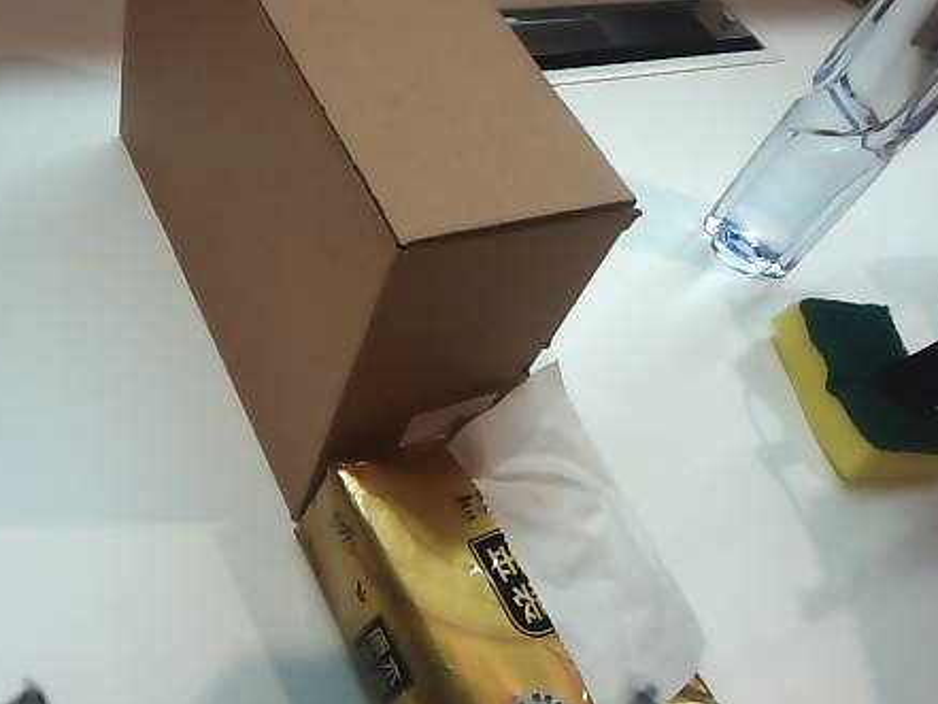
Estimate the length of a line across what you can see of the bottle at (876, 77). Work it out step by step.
True size ≈ 6.2 cm
Edge pixels: (838, 43), (927, 123)
Apparent size = √((927 − 838)² + (123 − 43)²) = 120 px
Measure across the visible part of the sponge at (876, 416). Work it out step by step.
True size ≈ 11.3 cm
Edge pixels: (809, 300), (915, 482)
Apparent size = √((915 − 809)² + (482 − 300)²) = 211 px
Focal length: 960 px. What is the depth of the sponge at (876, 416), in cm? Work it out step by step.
Depth = focal length × true size / apparent size = 960 × 11.3 / 211 = 51.4 cm
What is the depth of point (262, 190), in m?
0.347
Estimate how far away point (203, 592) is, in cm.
36.9
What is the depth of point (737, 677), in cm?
42.0
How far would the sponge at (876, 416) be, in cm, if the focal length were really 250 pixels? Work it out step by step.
Depth = focal length × true size / apparent size = 250 × 11.3 / 211 = 13.4 cm
